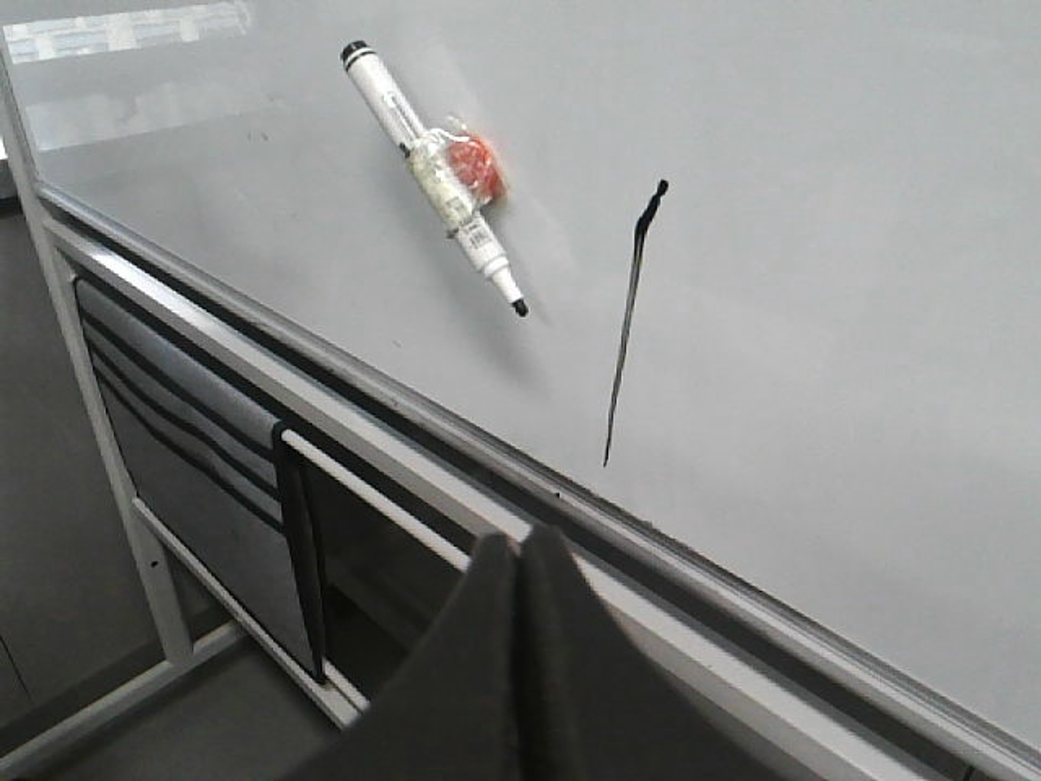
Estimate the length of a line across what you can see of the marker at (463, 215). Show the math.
Physical size ~ 13.5 cm
Opposite edges: (354, 43), (526, 315)
Size in the image = sqrt((526 - 354)**2 + (315 - 43)**2) = 322 px
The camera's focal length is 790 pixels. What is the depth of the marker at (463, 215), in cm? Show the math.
Depth = focal length * physical size / size in the image = 790 * 13.5 / 322 = 33.1 cm
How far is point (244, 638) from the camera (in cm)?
130.3
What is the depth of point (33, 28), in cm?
64.7
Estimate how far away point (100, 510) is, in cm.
108.5
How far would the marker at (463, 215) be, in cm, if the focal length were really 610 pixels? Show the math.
Depth = focal length * physical size / size in the image = 610 * 13.5 / 322 = 25.6 cm
